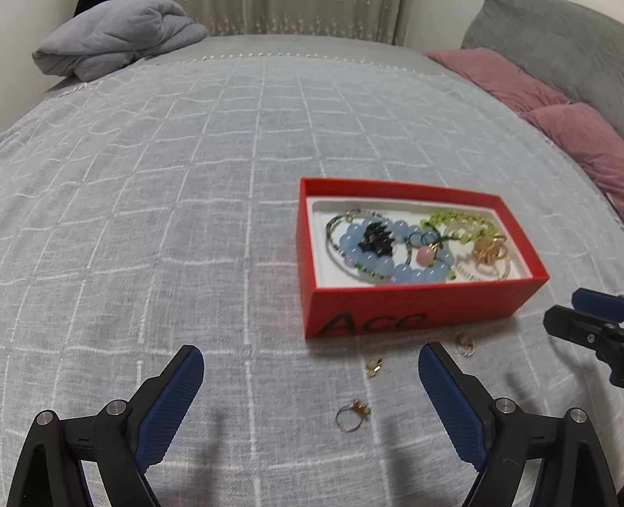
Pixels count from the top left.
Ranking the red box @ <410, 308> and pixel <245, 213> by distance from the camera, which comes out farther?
pixel <245, 213>
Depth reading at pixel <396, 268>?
170 mm
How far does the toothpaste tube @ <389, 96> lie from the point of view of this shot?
I'd need a view that shows the toothpaste tube, and this one doesn't.
